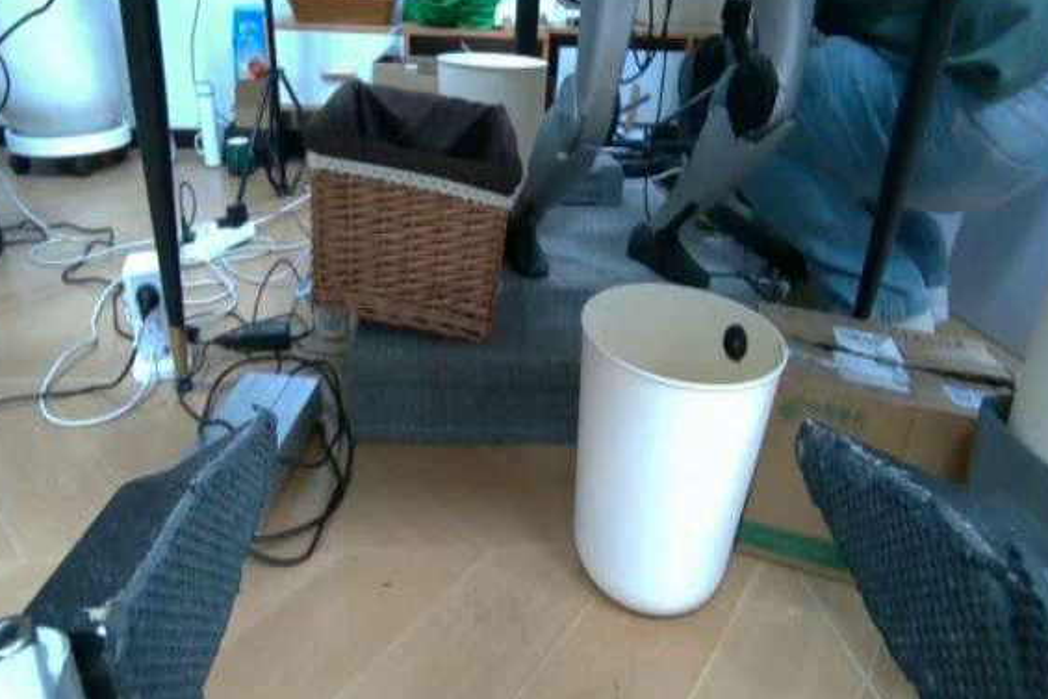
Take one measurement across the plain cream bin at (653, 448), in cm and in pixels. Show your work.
True size ≈ 19.2 cm
Opposite edges: (579, 446), (757, 453)
Size in pixels = √((757 − 579)² + (453 − 446)²) = 178 px
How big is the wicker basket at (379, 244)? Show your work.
True size ≈ 29.0 cm
Opposite edges: (314, 231), (500, 268)
Size in pixels = √((500 − 314)² + (268 − 231)²) = 190 px
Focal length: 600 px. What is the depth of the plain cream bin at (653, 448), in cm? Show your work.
Distance from the camera = focal length × true size / size in pixels = 600 × 19.2 / 178 = 64.7 cm
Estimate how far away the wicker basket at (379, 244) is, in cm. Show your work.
Distance from the camera = focal length × true size / size in pixels = 600 × 29.0 / 190 = 91.6 cm
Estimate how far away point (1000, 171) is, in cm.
91.5
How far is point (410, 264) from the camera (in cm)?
94.5
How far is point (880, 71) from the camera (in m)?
1.016
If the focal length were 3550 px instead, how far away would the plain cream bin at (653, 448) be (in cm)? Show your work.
Distance from the camera = focal length × true size / size in pixels = 3550 × 19.2 / 178 = 382.9 cm
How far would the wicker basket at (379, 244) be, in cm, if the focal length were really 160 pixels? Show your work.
Distance from the camera = focal length × true size / size in pixels = 160 × 29.0 / 190 = 24.4 cm
